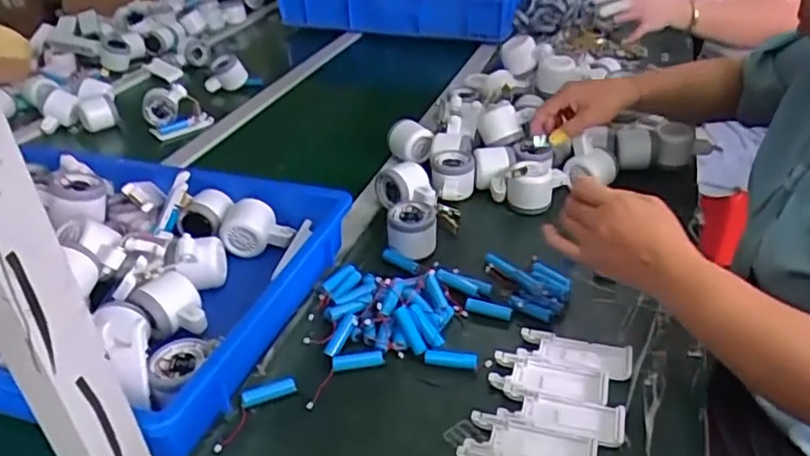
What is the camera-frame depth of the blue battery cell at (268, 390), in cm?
56.7
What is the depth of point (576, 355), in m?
0.582
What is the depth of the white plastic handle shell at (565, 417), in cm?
53.2
